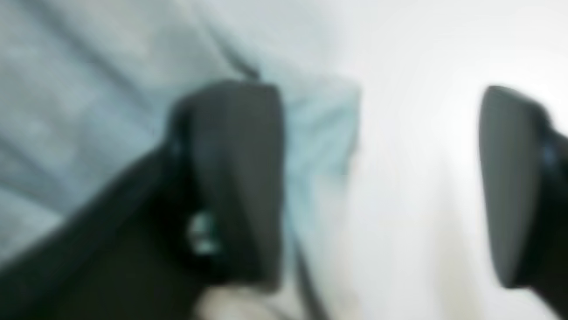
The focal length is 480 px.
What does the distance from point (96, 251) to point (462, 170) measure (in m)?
0.117

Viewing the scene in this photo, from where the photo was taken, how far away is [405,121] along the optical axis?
0.142m

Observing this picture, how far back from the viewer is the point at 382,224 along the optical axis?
153 millimetres

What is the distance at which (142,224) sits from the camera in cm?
8.0

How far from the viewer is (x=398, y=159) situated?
14.6cm

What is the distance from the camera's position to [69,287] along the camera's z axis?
0.066 meters

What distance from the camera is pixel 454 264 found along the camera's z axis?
0.542 feet

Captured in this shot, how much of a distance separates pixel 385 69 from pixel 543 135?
0.210 ft

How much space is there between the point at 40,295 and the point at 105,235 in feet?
0.042

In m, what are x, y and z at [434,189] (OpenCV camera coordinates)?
(0.050, 0.010, 0.153)

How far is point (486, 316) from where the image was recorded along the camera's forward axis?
17.8 centimetres

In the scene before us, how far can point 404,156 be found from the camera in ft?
0.480

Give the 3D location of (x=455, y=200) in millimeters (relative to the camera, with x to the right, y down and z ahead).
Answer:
(59, 14, 156)

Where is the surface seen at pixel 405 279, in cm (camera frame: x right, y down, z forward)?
(4.2, 4.2, 16.2)

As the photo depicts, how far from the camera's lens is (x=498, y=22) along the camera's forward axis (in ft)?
0.448
